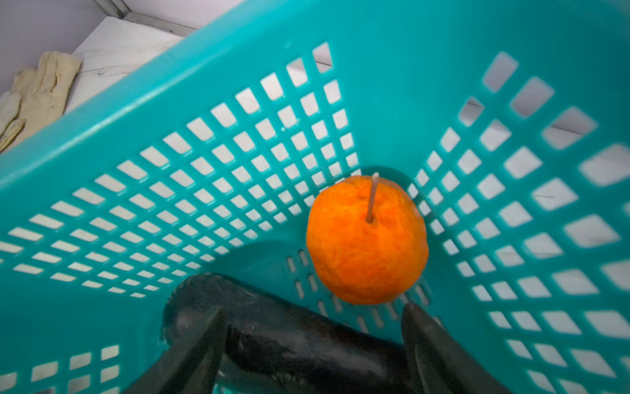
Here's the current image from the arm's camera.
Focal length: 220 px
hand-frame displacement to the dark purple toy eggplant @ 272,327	16mm to the left, 9mm down and 1mm forward.
